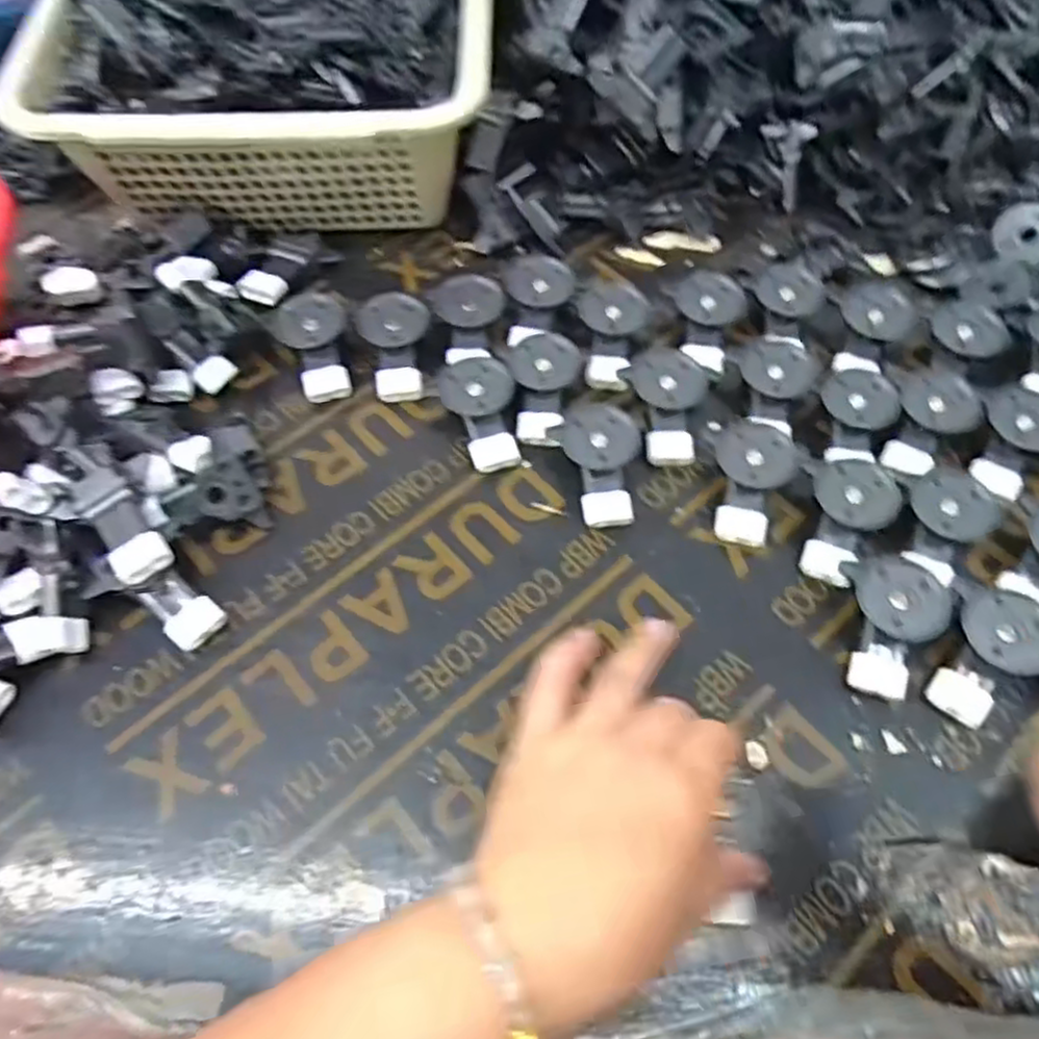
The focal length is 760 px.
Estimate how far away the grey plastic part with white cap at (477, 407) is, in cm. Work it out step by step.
Opposite edges: (467, 358), (507, 469)
Actual size ≈ 7.2 cm
Apparent size = √((507 - 467)² + (469 - 358)²) = 118 px
Depth = focal length × actual size / apparent size = 760 × 7.2 / 118 = 46.4 cm
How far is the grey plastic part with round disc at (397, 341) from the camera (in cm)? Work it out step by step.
Opposite edges: (392, 292), (392, 403)
Actual size ≈ 7.1 cm
Apparent size = 403 - 292 = 111 px
Depth = focal length × actual size / apparent size = 760 × 7.1 / 111 = 48.6 cm
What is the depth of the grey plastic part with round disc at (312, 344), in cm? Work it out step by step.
Opposite edges: (312, 291), (313, 404)
Actual size ≈ 7.1 cm
Apparent size = √((313 - 312)² + (404 - 291)²) = 113 px
Depth = focal length × actual size / apparent size = 760 × 7.1 / 113 = 47.8 cm
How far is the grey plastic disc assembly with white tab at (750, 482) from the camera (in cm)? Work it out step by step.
Opposite edges: (757, 422), (757, 549)
Actual size ≈ 7.2 cm
Apparent size = 549 - 422 = 127 px
Depth = focal length × actual size / apparent size = 760 × 7.2 / 127 = 43.1 cm
